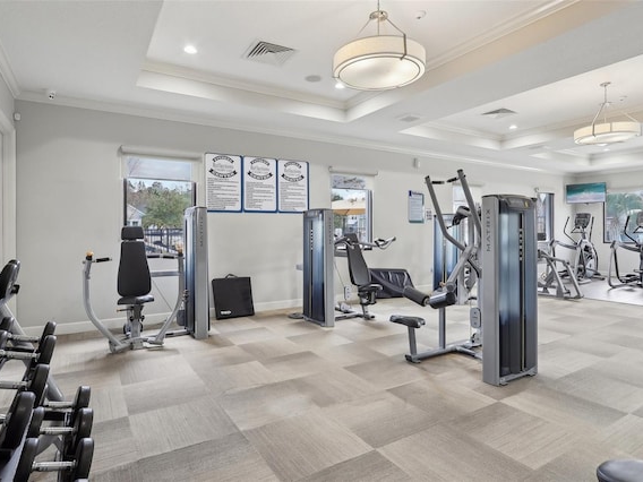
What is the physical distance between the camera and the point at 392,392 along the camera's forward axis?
10.3ft

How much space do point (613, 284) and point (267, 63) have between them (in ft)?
28.9

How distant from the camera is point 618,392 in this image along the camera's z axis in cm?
315

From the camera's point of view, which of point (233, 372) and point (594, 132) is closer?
point (233, 372)

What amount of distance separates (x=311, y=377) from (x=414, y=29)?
3.34m

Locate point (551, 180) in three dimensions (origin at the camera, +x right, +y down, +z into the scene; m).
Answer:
(6.22, -1.64, 10.79)

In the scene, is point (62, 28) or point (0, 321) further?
point (62, 28)

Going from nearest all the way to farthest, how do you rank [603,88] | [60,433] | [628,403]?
[60,433], [628,403], [603,88]

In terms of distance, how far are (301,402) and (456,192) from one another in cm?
700

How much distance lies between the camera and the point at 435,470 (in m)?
2.12

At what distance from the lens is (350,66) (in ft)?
10.7

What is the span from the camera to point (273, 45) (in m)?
4.07

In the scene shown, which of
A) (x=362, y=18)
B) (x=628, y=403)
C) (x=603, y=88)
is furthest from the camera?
(x=603, y=88)

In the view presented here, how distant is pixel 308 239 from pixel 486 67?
119 inches

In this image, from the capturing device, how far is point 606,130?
17.5 feet

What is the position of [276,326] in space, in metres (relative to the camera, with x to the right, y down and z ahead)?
(-0.59, 1.13, 5.26)

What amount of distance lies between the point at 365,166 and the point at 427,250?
7.44 feet

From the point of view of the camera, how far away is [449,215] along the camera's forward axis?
7859 mm

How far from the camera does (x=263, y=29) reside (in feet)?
12.4

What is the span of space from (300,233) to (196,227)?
88.4 inches

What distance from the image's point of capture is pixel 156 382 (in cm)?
333

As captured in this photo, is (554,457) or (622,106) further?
(622,106)

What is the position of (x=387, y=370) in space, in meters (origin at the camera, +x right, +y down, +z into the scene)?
(0.60, 1.17, 3.60)
